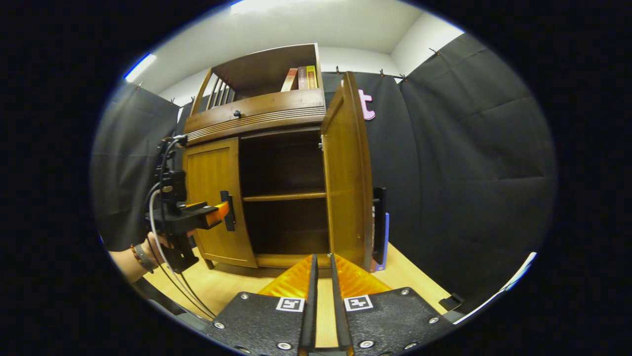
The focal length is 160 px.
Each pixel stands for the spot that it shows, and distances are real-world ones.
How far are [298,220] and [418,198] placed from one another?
2.792 ft

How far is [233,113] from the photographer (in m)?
0.470

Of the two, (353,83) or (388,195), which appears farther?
(388,195)

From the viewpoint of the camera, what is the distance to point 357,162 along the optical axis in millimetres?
179

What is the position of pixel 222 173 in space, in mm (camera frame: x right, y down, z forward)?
(-330, -32, 483)

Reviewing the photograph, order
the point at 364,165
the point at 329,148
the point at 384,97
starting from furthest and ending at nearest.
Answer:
1. the point at 384,97
2. the point at 329,148
3. the point at 364,165

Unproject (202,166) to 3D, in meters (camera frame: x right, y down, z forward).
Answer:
(-0.432, -0.064, 0.479)

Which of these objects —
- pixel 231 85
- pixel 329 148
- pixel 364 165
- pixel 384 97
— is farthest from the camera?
pixel 384 97

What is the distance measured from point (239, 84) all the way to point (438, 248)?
191.7 centimetres

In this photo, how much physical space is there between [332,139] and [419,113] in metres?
1.039

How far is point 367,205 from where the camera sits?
6.58 inches

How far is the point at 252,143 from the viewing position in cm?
59.3

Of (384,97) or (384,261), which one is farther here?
(384,97)

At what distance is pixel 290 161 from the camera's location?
90.1 cm

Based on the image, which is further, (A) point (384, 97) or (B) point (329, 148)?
(A) point (384, 97)

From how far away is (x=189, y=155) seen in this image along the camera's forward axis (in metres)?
0.472

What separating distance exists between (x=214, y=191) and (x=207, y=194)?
3.7 centimetres

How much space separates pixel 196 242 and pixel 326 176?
0.641 metres

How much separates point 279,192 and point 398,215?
2.757ft

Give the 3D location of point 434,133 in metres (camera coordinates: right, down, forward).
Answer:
(0.805, -0.373, 0.814)

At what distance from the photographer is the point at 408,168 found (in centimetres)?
96.9

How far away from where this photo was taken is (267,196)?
510 millimetres

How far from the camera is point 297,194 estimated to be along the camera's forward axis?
1.681 feet
